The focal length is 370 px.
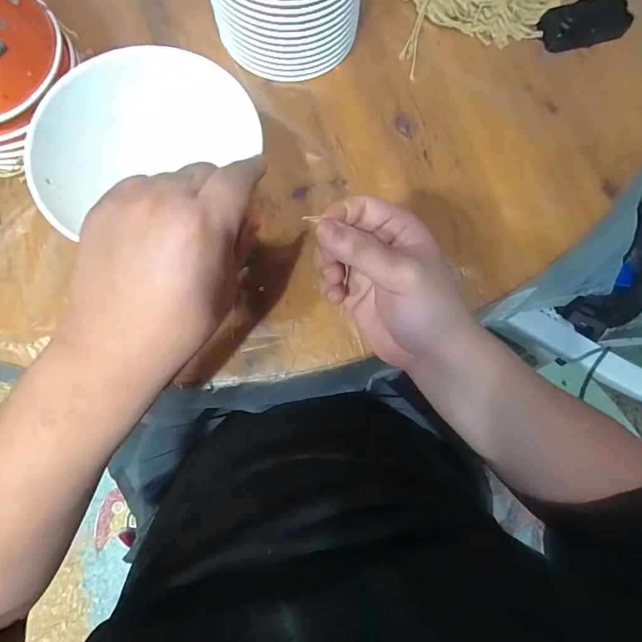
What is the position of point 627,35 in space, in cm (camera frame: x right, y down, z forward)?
(37.3, -34.8, 45.1)

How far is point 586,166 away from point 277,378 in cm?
41.6

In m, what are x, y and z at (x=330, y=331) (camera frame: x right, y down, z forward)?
(0.009, 0.011, 0.376)

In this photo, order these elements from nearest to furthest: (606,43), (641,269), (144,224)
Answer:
1. (144,224)
2. (606,43)
3. (641,269)

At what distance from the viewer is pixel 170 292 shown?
194 millimetres

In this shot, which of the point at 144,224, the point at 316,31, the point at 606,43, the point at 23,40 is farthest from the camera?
the point at 606,43

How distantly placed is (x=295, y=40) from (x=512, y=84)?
10.09 inches

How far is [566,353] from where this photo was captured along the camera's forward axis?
0.552 metres

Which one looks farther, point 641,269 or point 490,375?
point 641,269

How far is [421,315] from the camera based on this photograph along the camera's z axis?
24.0 cm

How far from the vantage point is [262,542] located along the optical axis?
9.93 inches

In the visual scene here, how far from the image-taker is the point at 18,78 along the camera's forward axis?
1.067 feet

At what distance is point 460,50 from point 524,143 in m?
0.140

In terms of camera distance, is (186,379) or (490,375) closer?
(490,375)

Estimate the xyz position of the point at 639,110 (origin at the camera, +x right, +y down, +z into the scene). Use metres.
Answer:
(0.364, -0.241, 0.423)

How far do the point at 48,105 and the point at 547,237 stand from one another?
0.467 metres

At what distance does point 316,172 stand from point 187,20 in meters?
0.246

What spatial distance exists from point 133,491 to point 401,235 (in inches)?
18.47

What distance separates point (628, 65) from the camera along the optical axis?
17.36 inches

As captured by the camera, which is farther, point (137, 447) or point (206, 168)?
point (137, 447)

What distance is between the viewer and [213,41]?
0.435 m

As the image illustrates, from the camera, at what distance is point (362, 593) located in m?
0.320

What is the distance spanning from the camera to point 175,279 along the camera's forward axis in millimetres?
193
